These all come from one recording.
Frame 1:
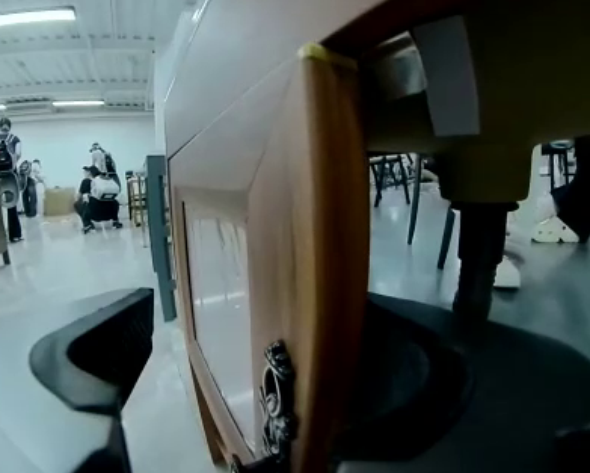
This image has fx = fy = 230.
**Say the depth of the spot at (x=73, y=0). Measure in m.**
~0.82 m

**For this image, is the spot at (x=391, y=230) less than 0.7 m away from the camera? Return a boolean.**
false

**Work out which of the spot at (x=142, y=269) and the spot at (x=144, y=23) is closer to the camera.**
the spot at (x=142, y=269)

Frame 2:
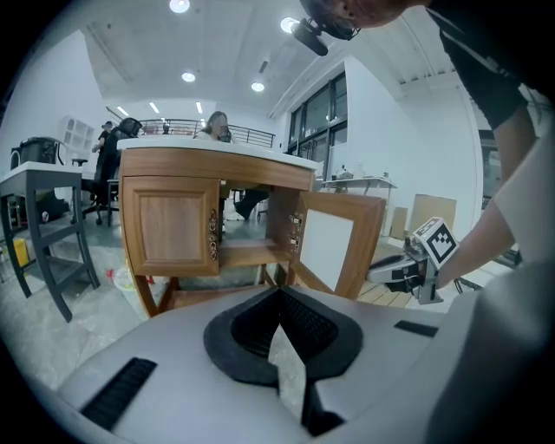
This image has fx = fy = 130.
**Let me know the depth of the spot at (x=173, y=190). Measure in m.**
~0.28 m

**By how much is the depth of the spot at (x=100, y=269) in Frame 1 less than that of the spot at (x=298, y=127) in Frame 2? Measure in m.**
3.22 m

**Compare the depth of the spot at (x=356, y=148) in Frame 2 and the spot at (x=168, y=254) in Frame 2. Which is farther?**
the spot at (x=356, y=148) in Frame 2

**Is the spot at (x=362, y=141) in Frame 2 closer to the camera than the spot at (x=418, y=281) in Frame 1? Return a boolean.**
false

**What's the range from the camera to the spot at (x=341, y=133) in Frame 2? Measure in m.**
~2.94 m

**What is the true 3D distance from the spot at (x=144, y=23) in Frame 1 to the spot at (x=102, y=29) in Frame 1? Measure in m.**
~0.63 m

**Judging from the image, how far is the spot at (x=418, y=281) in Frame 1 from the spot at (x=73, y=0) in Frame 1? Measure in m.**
~3.74 m

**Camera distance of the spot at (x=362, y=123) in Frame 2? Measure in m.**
~2.05 m

